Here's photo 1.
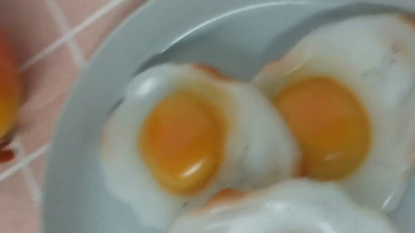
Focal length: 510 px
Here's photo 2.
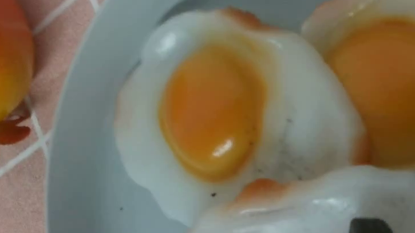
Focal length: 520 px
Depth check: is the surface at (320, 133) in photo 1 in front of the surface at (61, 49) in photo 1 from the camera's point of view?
Yes
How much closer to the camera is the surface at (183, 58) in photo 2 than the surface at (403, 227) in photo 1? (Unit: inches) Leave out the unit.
1.0
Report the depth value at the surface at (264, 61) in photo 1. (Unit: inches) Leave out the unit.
8.6
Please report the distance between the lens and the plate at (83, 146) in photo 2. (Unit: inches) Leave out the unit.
7.3
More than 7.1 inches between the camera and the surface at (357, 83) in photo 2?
No
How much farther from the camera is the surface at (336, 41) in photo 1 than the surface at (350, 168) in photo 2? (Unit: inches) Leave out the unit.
2.7
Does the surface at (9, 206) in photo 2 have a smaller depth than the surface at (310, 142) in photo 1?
No
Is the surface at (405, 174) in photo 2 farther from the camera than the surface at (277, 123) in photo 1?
No
